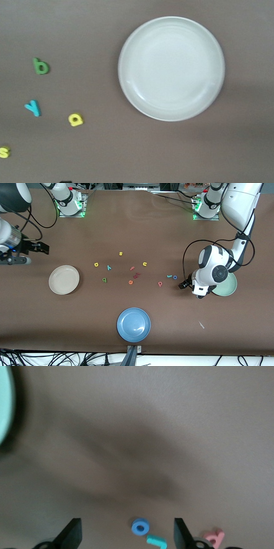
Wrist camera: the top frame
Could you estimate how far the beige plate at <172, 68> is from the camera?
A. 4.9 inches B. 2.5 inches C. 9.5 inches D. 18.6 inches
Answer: D
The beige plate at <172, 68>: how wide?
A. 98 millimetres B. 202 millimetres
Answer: B
